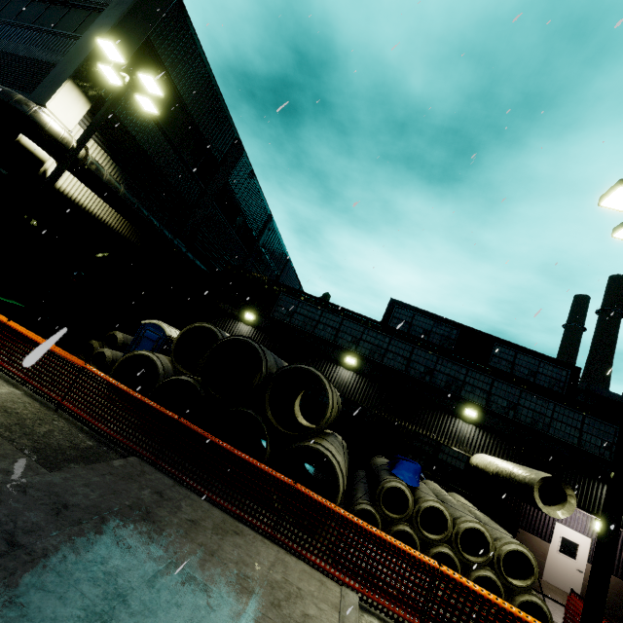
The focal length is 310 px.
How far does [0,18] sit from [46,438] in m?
17.4

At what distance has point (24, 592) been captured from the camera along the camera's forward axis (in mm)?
3062

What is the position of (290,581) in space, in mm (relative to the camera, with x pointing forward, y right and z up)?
(5188, -349, -4499)

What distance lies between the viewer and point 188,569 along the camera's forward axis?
437 cm

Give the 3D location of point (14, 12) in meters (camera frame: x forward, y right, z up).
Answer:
(12.93, -12.34, 12.42)

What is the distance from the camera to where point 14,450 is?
203 inches

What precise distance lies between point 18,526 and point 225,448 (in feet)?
11.4

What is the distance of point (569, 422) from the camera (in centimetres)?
1391

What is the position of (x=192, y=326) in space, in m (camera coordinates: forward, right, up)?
(11.43, -4.38, -0.55)

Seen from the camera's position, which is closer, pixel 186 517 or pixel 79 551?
pixel 79 551

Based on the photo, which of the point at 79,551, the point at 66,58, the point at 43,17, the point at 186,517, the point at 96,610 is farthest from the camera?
the point at 43,17

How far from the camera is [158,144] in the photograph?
14.7 meters

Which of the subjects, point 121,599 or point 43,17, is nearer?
point 121,599

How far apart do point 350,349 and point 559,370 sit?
11.9 meters

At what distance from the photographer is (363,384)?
1546cm

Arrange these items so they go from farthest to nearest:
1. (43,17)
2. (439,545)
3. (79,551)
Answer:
1. (43,17)
2. (439,545)
3. (79,551)

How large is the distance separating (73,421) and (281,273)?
27.5 metres

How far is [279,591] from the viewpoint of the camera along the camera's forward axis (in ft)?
15.8

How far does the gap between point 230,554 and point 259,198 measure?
23472 mm

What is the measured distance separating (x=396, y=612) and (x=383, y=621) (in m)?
0.30

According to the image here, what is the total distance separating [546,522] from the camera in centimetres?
1441

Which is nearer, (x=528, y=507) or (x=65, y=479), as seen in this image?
(x=65, y=479)

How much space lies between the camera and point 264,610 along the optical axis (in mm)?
4285
